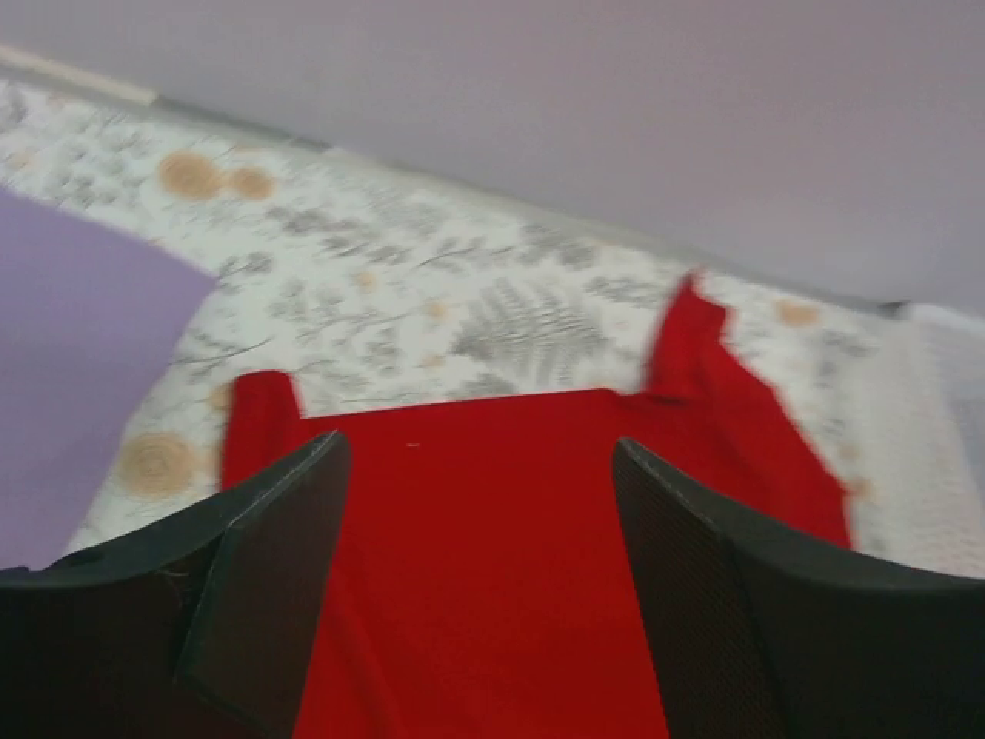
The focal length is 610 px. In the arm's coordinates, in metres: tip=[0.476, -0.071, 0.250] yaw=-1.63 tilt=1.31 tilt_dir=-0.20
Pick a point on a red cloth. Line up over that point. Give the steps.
Red cloth: pixel (480, 616)
Spot straight below the gripper: (291, 548)
Error right in the picture ≈ 0.120 m
Error up in the picture ≈ -0.035 m
Picture right, in the arm's axes = (cos(yaw), sin(yaw)) = (cos(-1.63), sin(-1.63)) = (-0.059, -0.998)
Picture up, in the arm's axes = (-sin(yaw), cos(yaw)) = (0.998, -0.059)
Move = error right * picture right + error up * picture up = 0.120 * (-0.059, -0.998) + (-0.035) * (0.998, -0.059) = (-0.042, -0.118) m
New position = tip + move = (0.476, -0.071) + (-0.042, -0.118) = (0.434, -0.189) m
Distance to move = sqrt((-0.042)^2 + (-0.118)^2) = 0.125 m
Lined up to begin with (within 0.02 m)? 0.125 >= 0.02, so no
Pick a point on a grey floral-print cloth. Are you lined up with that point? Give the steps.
Grey floral-print cloth: pixel (394, 291)
Spot straight below the gripper: (291, 548)
Error right in the picture ≈ 0.049 m
Error up in the picture ≈ 0.181 m
Picture right, in the arm's axes = (cos(yaw), sin(yaw)) = (cos(-1.63), sin(-1.63)) = (-0.059, -0.998)
Picture up, in the arm's axes = (-sin(yaw), cos(yaw)) = (0.998, -0.059)
Move = error right * picture right + error up * picture up = 0.049 * (-0.059, -0.998) + 0.181 * (0.998, -0.059) = (0.178, -0.060) m
New position = tip + move = (0.476, -0.071) + (0.178, -0.060) = (0.654, -0.131) m
Distance to move = sqrt(0.178^2 + (-0.060)^2) = 0.188 m
Lined up (within 0.02 m)? 0.188 >= 0.02, so no
